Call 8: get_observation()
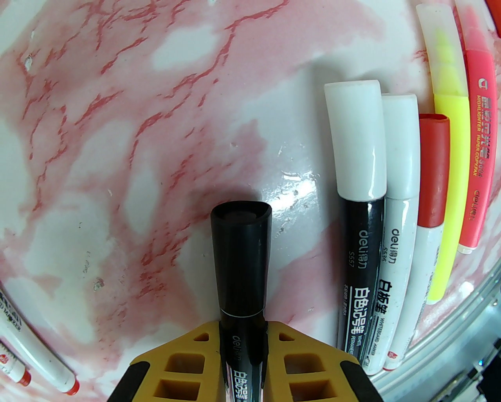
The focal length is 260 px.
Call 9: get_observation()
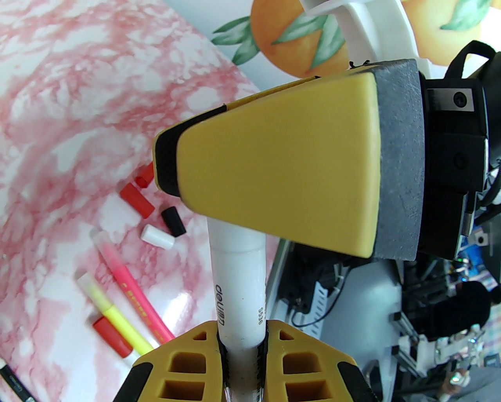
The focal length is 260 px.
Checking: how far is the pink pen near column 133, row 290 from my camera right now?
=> About 0.207 meters.
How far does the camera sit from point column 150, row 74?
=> About 0.332 meters.
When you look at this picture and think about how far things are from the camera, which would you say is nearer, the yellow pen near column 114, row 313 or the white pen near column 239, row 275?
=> The white pen.
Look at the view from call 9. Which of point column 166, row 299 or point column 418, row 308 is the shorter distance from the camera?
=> Point column 166, row 299.
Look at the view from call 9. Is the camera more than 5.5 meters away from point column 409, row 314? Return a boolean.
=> False
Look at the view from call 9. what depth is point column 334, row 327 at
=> About 0.405 meters.
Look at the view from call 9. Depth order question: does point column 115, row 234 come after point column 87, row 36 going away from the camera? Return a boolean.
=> False
